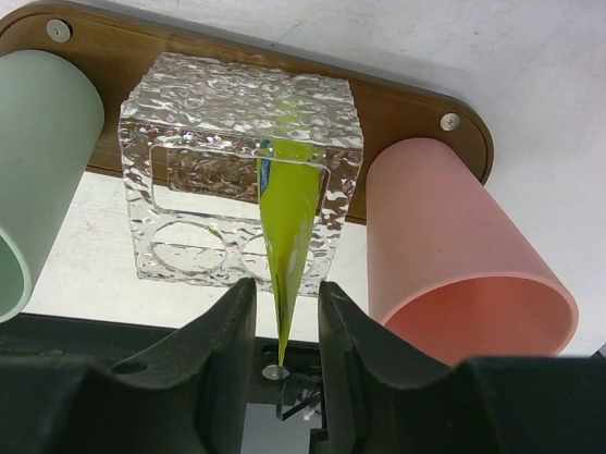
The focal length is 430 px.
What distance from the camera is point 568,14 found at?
247 mm

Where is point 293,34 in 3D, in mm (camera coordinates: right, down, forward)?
(-6, -112, 250)

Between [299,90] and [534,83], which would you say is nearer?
[299,90]

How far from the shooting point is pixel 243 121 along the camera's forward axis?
7.08 inches

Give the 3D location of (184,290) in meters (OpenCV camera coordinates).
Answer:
(-0.110, 0.059, 0.395)

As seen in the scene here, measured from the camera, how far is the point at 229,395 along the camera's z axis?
0.084m

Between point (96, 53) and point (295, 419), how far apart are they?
493 millimetres

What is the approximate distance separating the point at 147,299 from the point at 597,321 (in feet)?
1.476

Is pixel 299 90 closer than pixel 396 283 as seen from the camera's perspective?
No

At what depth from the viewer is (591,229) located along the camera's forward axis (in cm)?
35.4

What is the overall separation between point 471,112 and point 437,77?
0.032 metres

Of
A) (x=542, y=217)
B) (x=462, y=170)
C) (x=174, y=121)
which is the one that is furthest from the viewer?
(x=542, y=217)

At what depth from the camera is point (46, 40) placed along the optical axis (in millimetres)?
224

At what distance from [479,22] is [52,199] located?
0.798 feet

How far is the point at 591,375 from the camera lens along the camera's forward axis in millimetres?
33

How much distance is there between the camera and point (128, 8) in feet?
0.783

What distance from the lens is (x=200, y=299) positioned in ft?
1.329

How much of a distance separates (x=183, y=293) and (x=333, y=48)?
25.6cm

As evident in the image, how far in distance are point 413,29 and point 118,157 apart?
197 millimetres

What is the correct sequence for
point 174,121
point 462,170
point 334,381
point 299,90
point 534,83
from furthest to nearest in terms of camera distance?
point 534,83, point 462,170, point 299,90, point 174,121, point 334,381

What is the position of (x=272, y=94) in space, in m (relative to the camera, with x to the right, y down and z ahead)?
(-0.015, -0.064, 0.206)

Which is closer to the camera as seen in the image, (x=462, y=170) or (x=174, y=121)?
(x=174, y=121)

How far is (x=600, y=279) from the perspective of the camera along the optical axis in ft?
1.292
